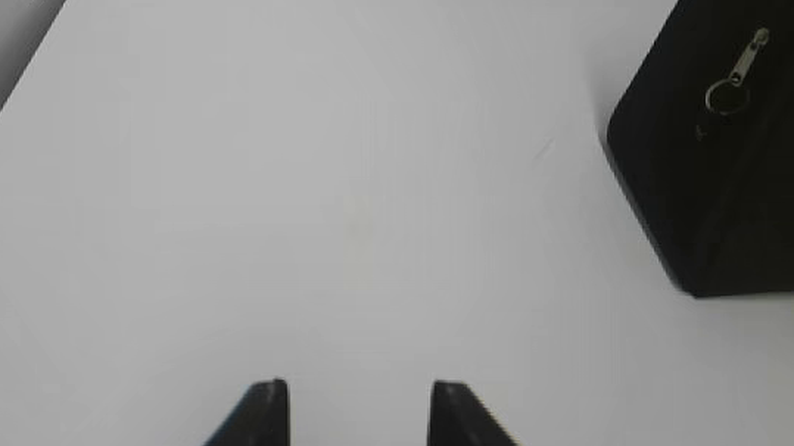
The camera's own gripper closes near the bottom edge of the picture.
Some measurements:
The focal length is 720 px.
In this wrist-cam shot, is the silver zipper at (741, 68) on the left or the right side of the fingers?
Pretty sure it's right.
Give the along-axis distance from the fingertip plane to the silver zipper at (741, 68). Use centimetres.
Roughly 29.1 cm.
